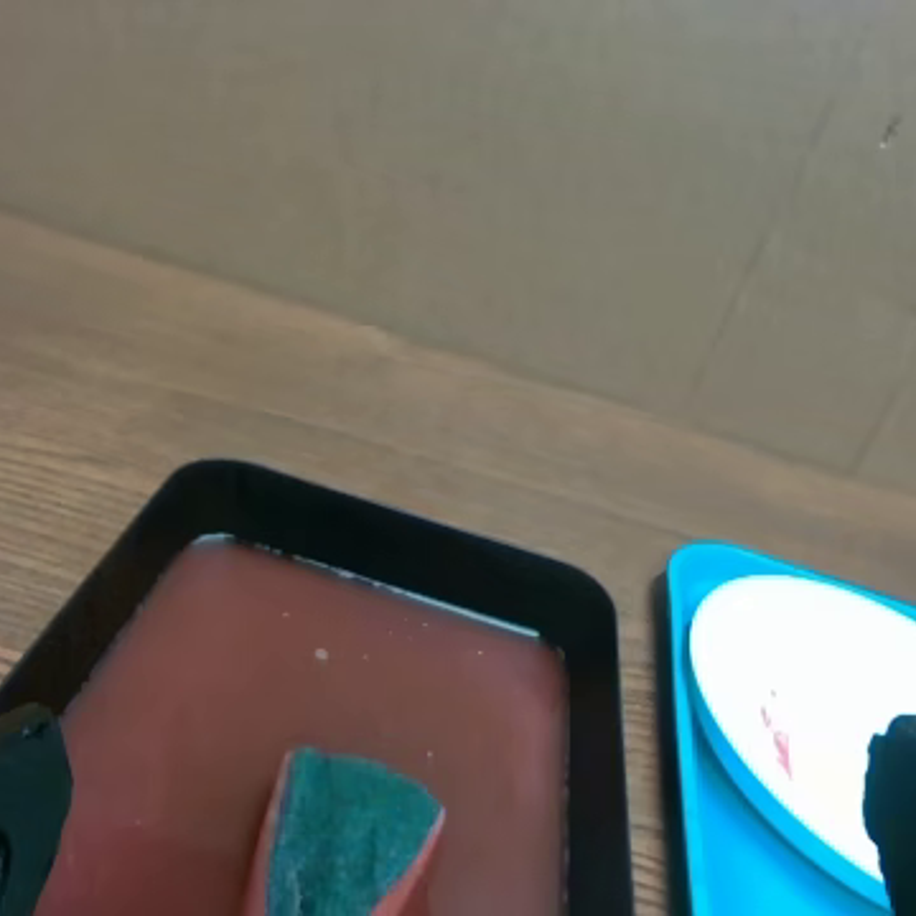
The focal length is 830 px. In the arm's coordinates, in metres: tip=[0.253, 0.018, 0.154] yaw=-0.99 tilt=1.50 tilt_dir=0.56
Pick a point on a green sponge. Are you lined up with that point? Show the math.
Green sponge: at (347, 833)
Spot straight below the gripper: below the picture
Gap right in the picture ≈ 0.007 m
Gap up in the picture ≈ 0.082 m
Picture right, in the arm's axes = (cos(yaw), sin(yaw)) = (cos(-0.99), sin(-0.99)) = (0.549, -0.836)
Picture up, in the arm's axes = (-sin(yaw), cos(yaw)) = (0.836, 0.549)
Move = gap right · picture right + gap up · picture up = 0.007 · (0.549, -0.836) + 0.082 · (0.836, 0.549) = (0.072, 0.039) m
Target = tip + move = (0.253, 0.018) + (0.072, 0.039) = (0.325, 0.057) m
Distance to move = √(0.072² + 0.039²) = 0.082 m
Lined up (within 0.02 m)? 0.082 ≥ 0.02, so no
